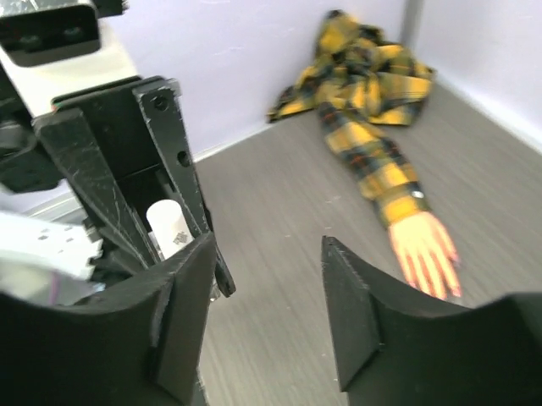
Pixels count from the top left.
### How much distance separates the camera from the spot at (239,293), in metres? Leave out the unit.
0.538

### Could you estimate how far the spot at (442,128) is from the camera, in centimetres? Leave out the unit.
66.8

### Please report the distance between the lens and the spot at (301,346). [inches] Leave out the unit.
18.8

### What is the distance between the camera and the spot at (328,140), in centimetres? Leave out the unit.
66.3

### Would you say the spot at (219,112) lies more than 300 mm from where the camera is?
yes

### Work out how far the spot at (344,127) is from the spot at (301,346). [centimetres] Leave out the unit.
40.7

